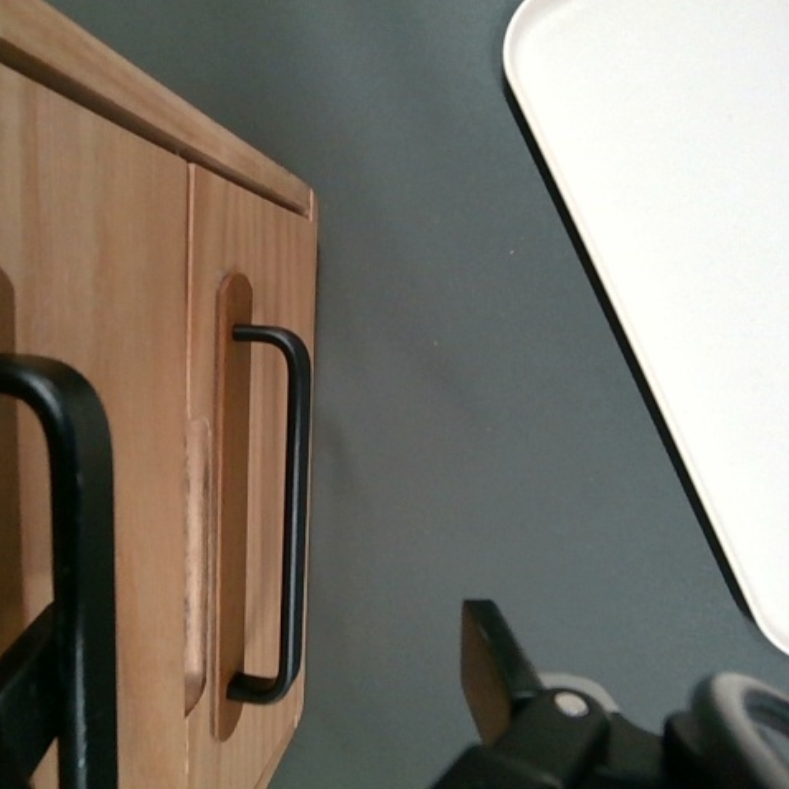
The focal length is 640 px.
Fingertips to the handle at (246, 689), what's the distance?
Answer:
About 6.1 inches.
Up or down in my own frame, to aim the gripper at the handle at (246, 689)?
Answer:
Down.
